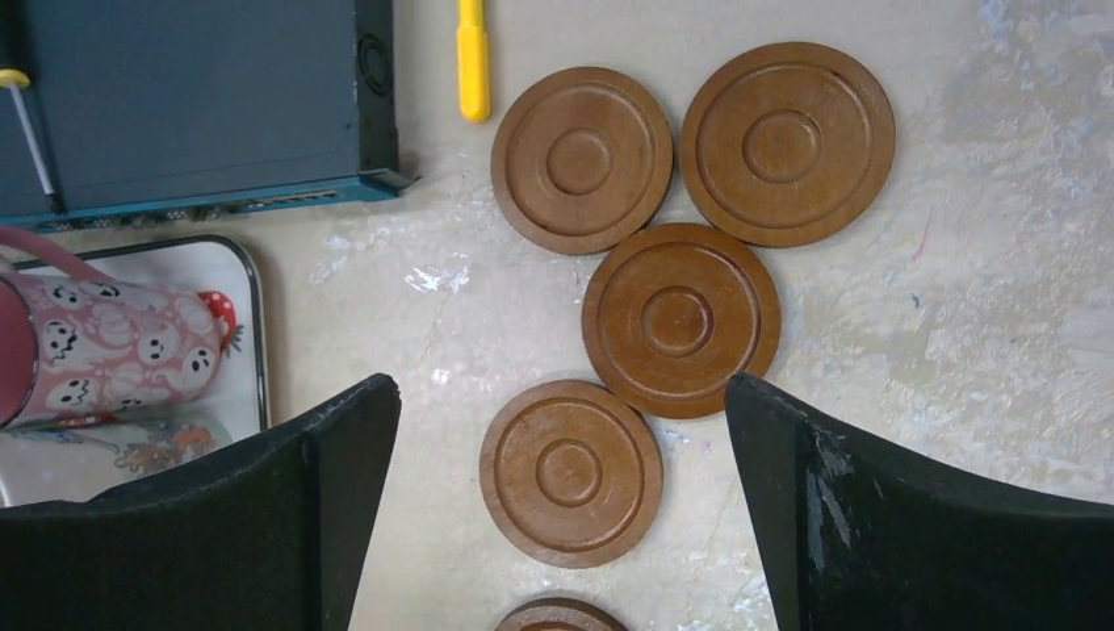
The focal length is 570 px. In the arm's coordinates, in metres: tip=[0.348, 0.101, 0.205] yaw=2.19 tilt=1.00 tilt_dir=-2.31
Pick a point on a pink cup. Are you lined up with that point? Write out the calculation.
Pink cup: at (105, 341)
Going straight down, the gripper lands at: (663, 373)
Error right in the picture ≈ -0.306 m
Error up in the picture ≈ 0.018 m
Picture right, in the arm's axes = (cos(yaw), sin(yaw)) = (cos(2.19), sin(2.19)) = (-0.580, 0.814)
Picture up, in the arm's axes = (-sin(yaw), cos(yaw)) = (-0.814, -0.580)
Move = error right × picture right + error up × picture up = -0.306 × (-0.580, 0.814) + 0.018 × (-0.814, -0.580) = (0.163, -0.260) m
New position = tip + move = (0.348, 0.101) + (0.163, -0.260) = (0.511, -0.159) m
Distance to move = √(0.163² + (-0.260)²) = 0.307 m
Lined up (within 0.02 m)? 0.307 ≥ 0.02, so no
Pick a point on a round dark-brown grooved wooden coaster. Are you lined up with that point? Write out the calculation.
Round dark-brown grooved wooden coaster: at (682, 308)
Going straight down, the gripper lands at: (663, 373)
Error right in the picture ≈ 0.011 m
Error up in the picture ≈ 0.036 m
Picture right, in the arm's axes = (cos(yaw), sin(yaw)) = (cos(2.19), sin(2.19)) = (-0.580, 0.814)
Picture up, in the arm's axes = (-sin(yaw), cos(yaw)) = (-0.814, -0.580)
Move = error right × picture right + error up × picture up = 0.011 × (-0.580, 0.814) + 0.036 × (-0.814, -0.580) = (-0.036, -0.012) m
New position = tip + move = (0.348, 0.101) + (-0.036, -0.012) = (0.312, 0.089) m
Distance to move = √((-0.036)² + (-0.012)²) = 0.038 m
Lined up (within 0.02 m)? 0.038 ≥ 0.02, so no
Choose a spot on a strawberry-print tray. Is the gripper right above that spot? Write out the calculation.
Strawberry-print tray: at (63, 463)
Going straight down, the gripper lands at: (663, 373)
Error right in the picture ≈ -0.298 m
Error up in the picture ≈ -0.048 m
Picture right, in the arm's axes = (cos(yaw), sin(yaw)) = (cos(2.19), sin(2.19)) = (-0.580, 0.814)
Picture up, in the arm's axes = (-sin(yaw), cos(yaw)) = (-0.814, -0.580)
Move = error right × picture right + error up × picture up = -0.298 × (-0.580, 0.814) + (-0.048) × (-0.814, -0.580) = (0.212, -0.215) m
New position = tip + move = (0.348, 0.101) + (0.212, -0.215) = (0.560, -0.114) m
Distance to move = √(0.212² + (-0.215)²) = 0.302 m
Lined up (within 0.02 m)? 0.302 ≥ 0.02, so no
